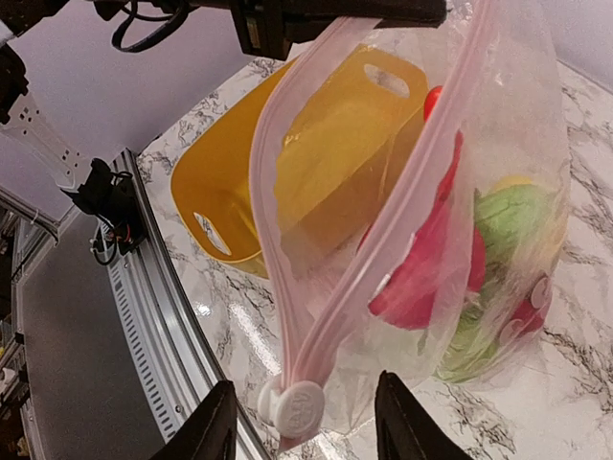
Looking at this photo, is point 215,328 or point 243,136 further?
point 243,136

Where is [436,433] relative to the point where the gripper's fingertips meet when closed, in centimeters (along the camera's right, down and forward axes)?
(2.9, -0.6, -3.4)

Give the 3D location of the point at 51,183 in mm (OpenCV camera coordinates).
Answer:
(-605, -106, 647)

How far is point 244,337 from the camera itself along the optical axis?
39.1 cm

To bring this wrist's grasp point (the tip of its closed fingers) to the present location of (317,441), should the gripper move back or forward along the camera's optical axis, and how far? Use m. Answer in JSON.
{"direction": "forward", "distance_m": 0.210}

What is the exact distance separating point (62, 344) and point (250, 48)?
667 millimetres

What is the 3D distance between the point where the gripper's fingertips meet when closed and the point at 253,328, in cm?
31.3

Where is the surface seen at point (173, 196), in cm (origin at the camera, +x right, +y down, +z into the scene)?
(-15.0, -3.6, 37.8)

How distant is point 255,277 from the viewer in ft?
1.388

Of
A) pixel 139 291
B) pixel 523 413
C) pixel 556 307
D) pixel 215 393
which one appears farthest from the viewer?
pixel 139 291

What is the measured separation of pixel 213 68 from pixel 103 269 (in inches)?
20.16

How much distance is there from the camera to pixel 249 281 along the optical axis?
42.4 centimetres

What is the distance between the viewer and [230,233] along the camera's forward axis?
42.3 centimetres

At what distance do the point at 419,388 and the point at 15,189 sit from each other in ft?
2.949

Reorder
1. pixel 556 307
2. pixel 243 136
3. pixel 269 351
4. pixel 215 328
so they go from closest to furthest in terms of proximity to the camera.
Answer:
pixel 556 307 → pixel 269 351 → pixel 215 328 → pixel 243 136

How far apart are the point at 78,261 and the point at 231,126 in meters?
0.481

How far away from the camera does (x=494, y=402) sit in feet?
0.841

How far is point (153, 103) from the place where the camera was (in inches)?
27.15

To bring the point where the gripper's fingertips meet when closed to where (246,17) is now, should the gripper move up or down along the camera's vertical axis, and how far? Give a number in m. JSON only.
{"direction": "up", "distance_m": 0.154}

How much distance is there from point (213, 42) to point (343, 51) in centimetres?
67.0

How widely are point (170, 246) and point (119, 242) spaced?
130 millimetres

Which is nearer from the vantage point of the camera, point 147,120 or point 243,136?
point 243,136

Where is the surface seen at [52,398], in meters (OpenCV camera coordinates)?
(-0.497, 0.345, 0.474)

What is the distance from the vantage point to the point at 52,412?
458mm

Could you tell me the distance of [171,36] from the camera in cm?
60.8

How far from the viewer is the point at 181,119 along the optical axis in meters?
0.678

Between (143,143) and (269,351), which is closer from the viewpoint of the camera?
(269,351)
